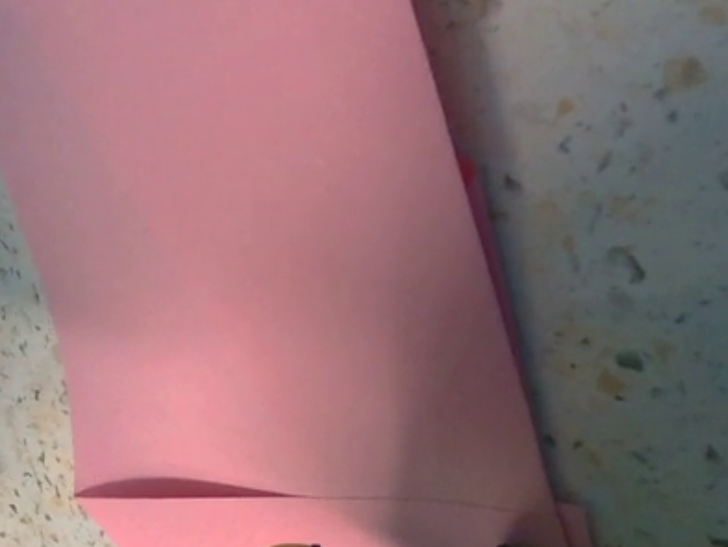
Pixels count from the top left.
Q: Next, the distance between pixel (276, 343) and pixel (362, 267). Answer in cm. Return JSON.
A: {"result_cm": 2.0}
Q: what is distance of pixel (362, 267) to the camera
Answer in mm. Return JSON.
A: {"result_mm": 95}
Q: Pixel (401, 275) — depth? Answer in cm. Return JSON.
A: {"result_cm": 9.1}
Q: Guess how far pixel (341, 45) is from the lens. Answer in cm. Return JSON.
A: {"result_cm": 9.0}
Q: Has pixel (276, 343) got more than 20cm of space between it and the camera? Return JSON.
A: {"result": false}
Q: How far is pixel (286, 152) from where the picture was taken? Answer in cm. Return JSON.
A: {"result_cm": 9.9}
